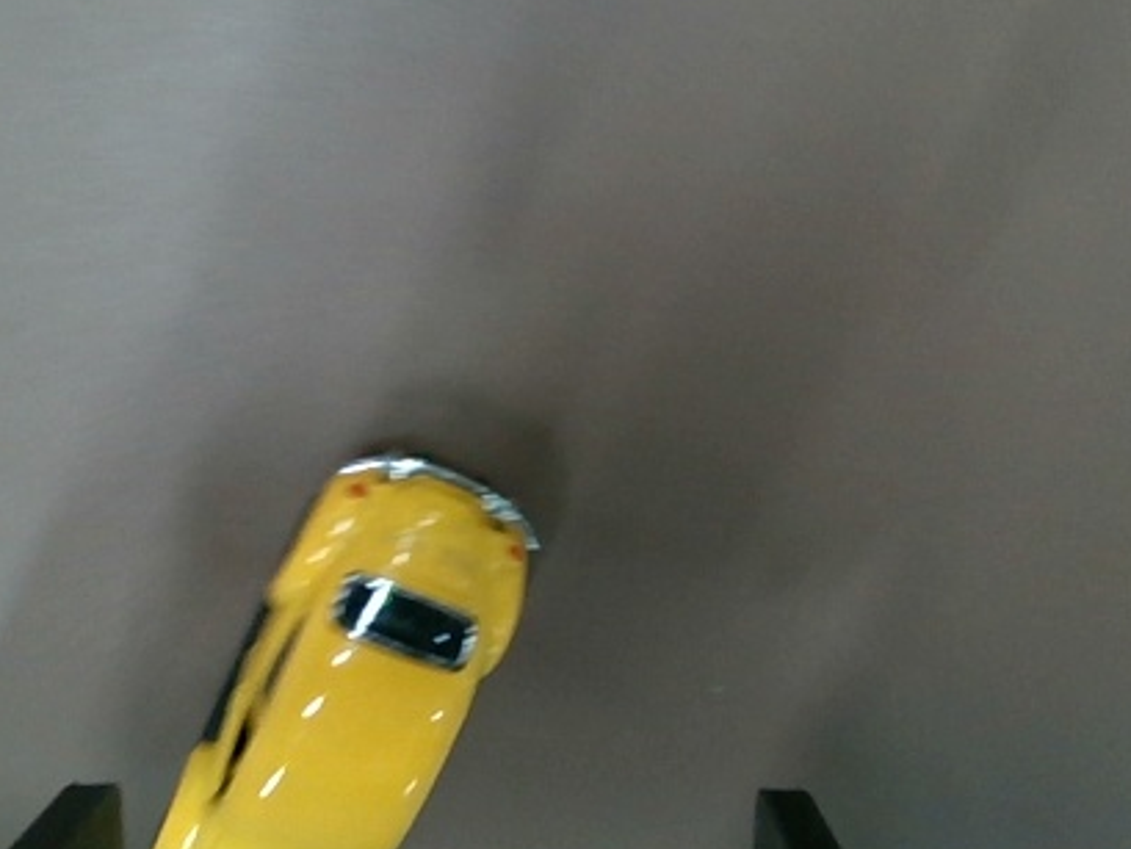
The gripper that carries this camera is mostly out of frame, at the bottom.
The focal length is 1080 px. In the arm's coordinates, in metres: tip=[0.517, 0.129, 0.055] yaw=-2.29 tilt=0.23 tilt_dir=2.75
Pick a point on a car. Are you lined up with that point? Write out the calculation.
Car: pixel (349, 706)
Going straight down, the gripper lands at: (439, 708)
Offset right in the picture ≈ -0.016 m
Offset up in the picture ≈ 0.002 m
Picture right, in the arm's axes = (cos(yaw), sin(yaw)) = (cos(-2.29), sin(-2.29)) = (-0.659, -0.752)
Picture up, in the arm's axes = (-sin(yaw), cos(yaw)) = (0.752, -0.659)
Move = offset right × picture right + offset up × picture up = -0.016 × (-0.659, -0.752) + 0.002 × (0.752, -0.659) = (0.012, 0.011) m
New position = tip + move = (0.517, 0.129) + (0.012, 0.011) = (0.529, 0.140) m
Length of the move = √(0.012² + 0.011²) = 0.016 m
Lined up (within 0.02 m)? 0.016 < 0.02, so yes
